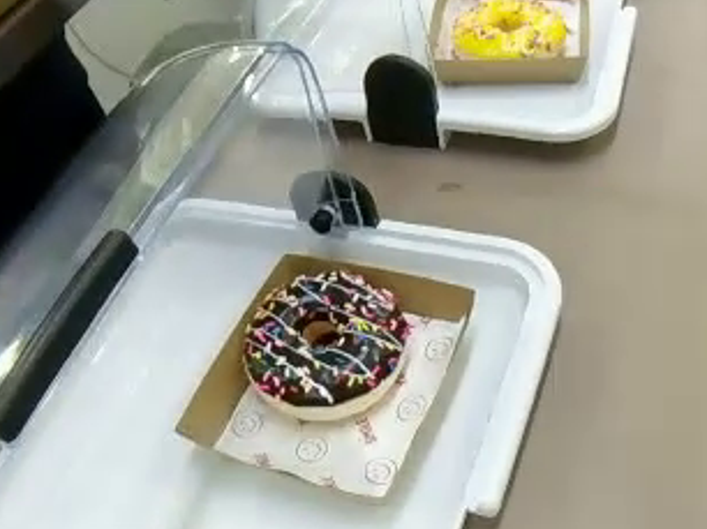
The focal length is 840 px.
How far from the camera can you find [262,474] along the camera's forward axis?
1.491 feet

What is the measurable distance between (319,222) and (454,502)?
0.645 ft

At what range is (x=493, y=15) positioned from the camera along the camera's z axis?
0.68 metres

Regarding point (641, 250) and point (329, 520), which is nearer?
point (329, 520)

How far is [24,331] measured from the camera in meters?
0.33

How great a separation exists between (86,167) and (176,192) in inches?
2.62

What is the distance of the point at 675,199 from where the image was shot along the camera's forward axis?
55.0cm

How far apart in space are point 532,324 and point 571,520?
4.50 inches

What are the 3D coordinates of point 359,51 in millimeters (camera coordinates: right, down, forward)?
(6, -184, 707)

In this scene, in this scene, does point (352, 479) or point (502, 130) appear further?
point (502, 130)

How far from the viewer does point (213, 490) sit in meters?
0.45

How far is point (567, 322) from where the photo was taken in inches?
19.60

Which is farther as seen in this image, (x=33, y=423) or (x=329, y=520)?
(x=33, y=423)

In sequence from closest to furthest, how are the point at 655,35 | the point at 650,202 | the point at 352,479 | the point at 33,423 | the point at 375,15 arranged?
the point at 352,479 < the point at 33,423 < the point at 650,202 < the point at 655,35 < the point at 375,15

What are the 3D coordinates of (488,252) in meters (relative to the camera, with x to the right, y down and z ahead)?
(0.083, -0.008, 0.509)

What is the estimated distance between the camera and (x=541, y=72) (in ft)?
2.06

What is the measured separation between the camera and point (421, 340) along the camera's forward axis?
47.8 cm

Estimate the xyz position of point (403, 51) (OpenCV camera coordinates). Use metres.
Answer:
(0.042, -0.180, 0.693)

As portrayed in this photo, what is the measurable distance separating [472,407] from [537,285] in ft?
0.28

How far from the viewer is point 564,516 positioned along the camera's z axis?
0.41m

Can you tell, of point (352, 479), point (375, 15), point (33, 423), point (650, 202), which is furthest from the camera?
point (375, 15)

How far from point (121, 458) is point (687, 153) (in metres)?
0.44

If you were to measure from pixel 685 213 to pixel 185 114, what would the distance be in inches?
13.30
